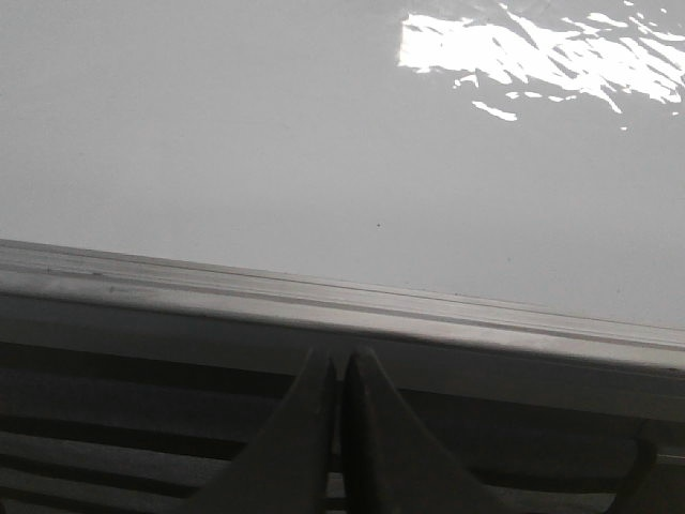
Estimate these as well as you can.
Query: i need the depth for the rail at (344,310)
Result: 19.6 centimeters.
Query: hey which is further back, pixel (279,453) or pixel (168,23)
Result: Pixel (168,23).
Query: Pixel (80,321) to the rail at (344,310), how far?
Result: 9.2 centimeters.
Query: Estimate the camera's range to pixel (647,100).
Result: 21.7 centimeters.
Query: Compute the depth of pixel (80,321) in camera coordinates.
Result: 18.5 centimeters.
